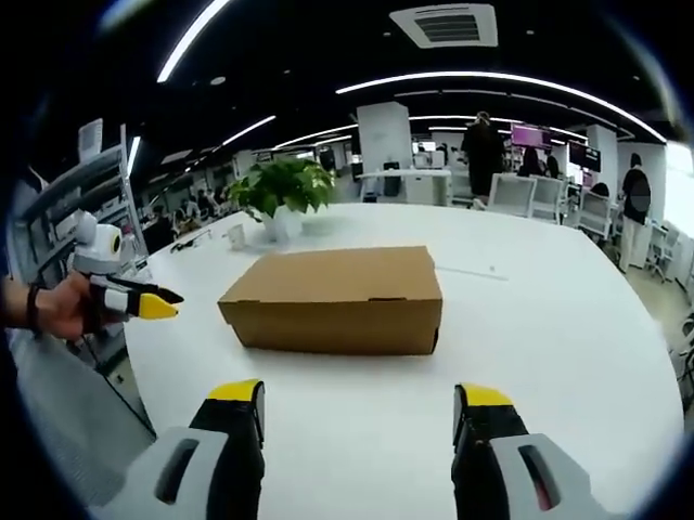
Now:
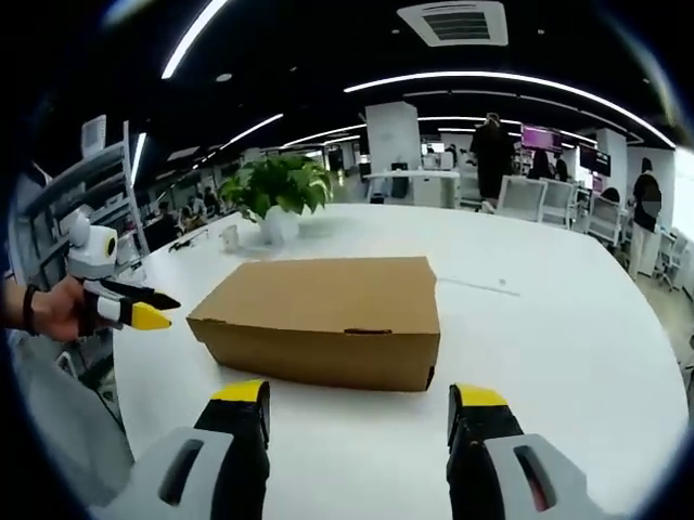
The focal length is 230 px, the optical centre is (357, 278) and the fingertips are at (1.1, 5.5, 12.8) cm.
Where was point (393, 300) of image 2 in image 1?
[401, 278]
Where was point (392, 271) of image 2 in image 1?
[398, 257]
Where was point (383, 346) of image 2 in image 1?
[396, 311]
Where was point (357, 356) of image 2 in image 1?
[370, 325]
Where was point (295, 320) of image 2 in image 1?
[315, 296]
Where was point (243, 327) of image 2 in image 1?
[274, 304]
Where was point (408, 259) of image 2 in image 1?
[409, 248]
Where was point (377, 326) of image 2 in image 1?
[391, 296]
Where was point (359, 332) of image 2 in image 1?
[377, 300]
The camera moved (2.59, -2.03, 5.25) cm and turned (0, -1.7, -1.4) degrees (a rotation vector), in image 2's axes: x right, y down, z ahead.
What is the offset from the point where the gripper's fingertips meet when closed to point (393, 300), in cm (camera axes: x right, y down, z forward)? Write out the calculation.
In image 1: (401, 278)
Lens distortion: small
Without the rotation = (401, 278) rotated by (0, 1.7, 1.4) degrees = (408, 279)
Parallax in y = 279 − 300 = -21 px
Pixels from centre = 279 − 278 = 1 px
Depth = (focal length × move down − pixels from centre × move ahead) / parallax = (230 × (-2.03) − 1 × 5.25) / (-21) = (-466.9 − 5.25) / (-21) = -472.15 / (-21) = 22.5 cm
Right of the camera = (x − centre x) × depth / focal length = (393 − 357) × 22.5 / 230 = 3.5 cm
Down from the camera = (y − centre y) × depth / focal length = (300 − 278) × 22.5 / 230 = 2.2 cm
From the fingertips = (right, down, depth) − fingertips = (3.5, 2.2, 22.5) − (1.1, 5.5, 12.8) = (2.4, -3.3, 9.7) cm
If I closed now, would that point be between the fingertips? no
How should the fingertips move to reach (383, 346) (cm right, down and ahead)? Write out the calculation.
In image 1: (396, 311)
Lens distortion: small
Without the rotation = (396, 311) rotated by (0, 1.7, 1.4) degrees = (402, 312)
Parallax in y = 312 − 346 = -34 px
Pixels from centre = 312 − 278 = 34 px
Depth = (focal length × move down − pixels from centre × move ahead) / parallax = (230 × (-2.03) − 34 × 5.25) / (-34) = (-466.9 − 178.5) / (-34) = -645.4 / (-34) = 19.0 cm
Right of the camera ≈ 2.2 cm
Down from the camera ≈ 5.8 cm
From the fingertips = (right, down, depth) − fingertips = (2.2, 5.8, 19.0) − (1.1, 5.5, 12.8) = (1.1, 0.3, 6.2) cm
If I closed now, would that point be between the fingertips? no
